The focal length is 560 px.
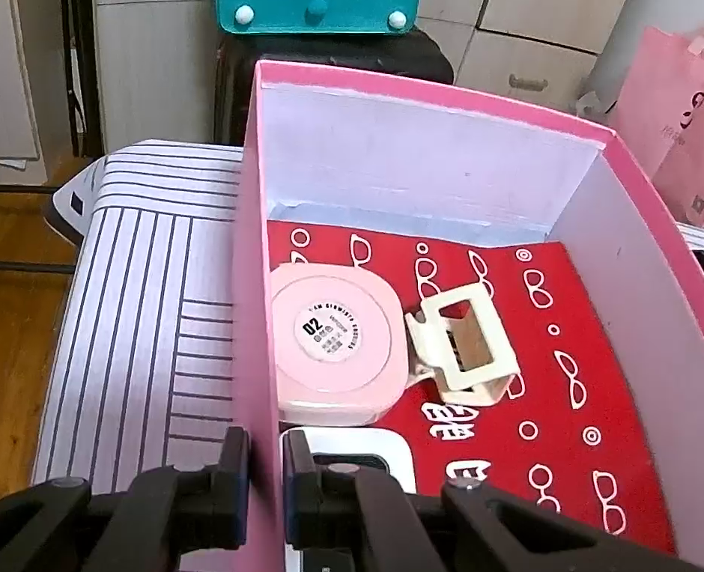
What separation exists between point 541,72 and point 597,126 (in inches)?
39.96

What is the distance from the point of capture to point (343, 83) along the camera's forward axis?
25.8 centimetres

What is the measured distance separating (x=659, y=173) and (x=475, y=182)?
82.6 cm

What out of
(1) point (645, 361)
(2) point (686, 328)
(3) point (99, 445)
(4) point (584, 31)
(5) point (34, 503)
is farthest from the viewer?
(4) point (584, 31)

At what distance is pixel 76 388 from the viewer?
0.234 m

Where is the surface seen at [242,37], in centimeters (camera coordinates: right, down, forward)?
(-15.2, -37.3, 76.4)

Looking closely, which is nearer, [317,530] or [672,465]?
[317,530]

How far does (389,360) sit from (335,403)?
3.2cm

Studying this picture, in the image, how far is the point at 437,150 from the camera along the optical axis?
0.968ft

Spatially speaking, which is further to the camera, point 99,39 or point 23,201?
point 23,201

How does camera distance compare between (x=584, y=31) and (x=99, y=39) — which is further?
(x=584, y=31)

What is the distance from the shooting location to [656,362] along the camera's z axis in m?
0.261

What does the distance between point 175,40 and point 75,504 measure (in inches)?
38.59

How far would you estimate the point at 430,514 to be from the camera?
8.9 cm

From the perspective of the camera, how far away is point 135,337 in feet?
0.843

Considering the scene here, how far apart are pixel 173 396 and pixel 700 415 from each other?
0.832 ft

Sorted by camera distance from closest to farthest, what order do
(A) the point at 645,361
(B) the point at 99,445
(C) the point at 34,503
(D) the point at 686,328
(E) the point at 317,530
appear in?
(C) the point at 34,503, (E) the point at 317,530, (B) the point at 99,445, (D) the point at 686,328, (A) the point at 645,361

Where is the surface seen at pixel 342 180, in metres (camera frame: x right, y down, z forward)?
(-0.004, -0.058, 0.303)

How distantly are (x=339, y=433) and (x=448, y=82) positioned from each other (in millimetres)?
776

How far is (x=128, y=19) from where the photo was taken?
0.840 metres

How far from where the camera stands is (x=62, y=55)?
3.537 feet

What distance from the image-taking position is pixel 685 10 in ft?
2.955

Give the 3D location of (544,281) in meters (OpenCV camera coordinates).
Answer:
(0.117, -0.003, 0.325)
